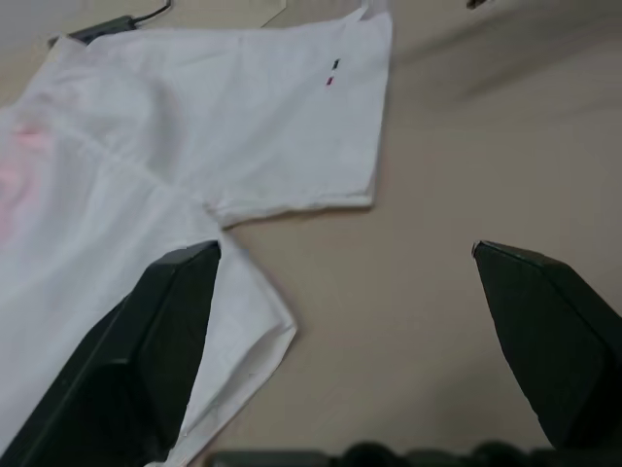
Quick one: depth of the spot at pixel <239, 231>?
226 millimetres
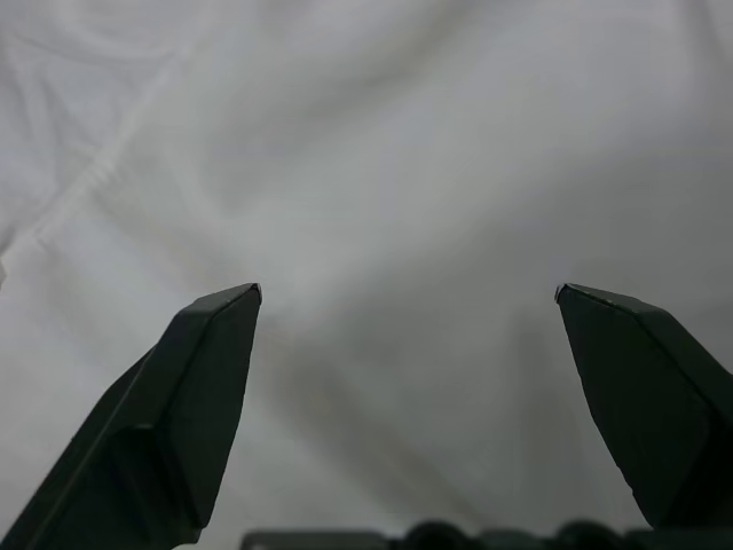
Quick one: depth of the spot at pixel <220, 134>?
142 millimetres
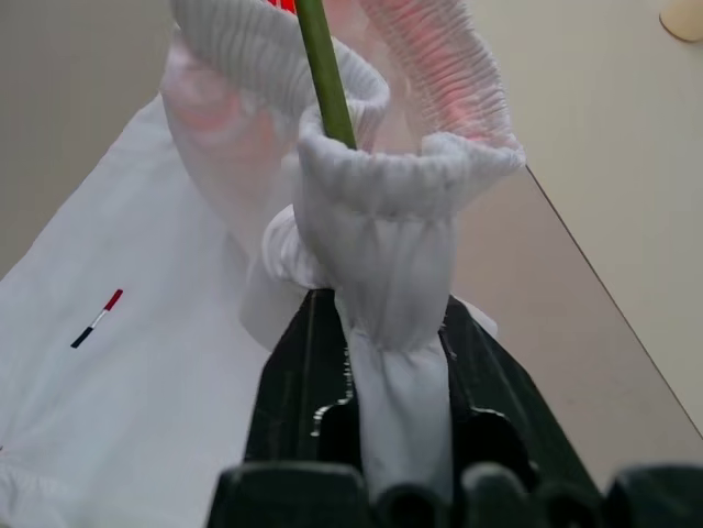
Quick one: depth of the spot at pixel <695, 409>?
297 millimetres
